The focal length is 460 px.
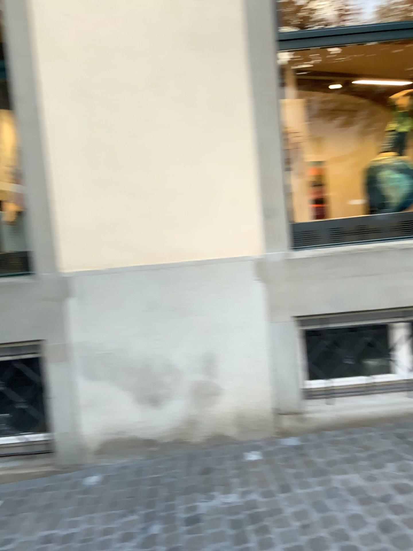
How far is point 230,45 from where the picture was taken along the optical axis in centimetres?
278

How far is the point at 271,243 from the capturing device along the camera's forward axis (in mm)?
2859

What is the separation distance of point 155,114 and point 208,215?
2.31ft

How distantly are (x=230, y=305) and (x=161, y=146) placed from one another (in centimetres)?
108

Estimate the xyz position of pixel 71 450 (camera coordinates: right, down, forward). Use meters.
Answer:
(-0.89, 1.20, 3.05)

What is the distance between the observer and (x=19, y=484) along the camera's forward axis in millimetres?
2930

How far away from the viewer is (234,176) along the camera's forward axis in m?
2.84

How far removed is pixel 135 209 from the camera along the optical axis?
2.89m

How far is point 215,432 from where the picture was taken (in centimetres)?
296

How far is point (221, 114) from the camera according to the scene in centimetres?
282

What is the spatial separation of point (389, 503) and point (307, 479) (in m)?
0.43

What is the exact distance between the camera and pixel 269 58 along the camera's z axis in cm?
277

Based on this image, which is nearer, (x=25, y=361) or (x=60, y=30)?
(x=60, y=30)

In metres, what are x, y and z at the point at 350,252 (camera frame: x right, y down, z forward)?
(0.90, -0.11, 2.85)

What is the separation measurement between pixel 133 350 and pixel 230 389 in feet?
2.19

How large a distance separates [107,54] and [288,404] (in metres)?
2.46

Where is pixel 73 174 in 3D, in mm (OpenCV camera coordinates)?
(-834, -599, 2893)

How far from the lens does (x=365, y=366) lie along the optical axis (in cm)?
306

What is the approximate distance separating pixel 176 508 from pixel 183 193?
1.78 m

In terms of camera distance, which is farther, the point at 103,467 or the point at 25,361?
the point at 25,361
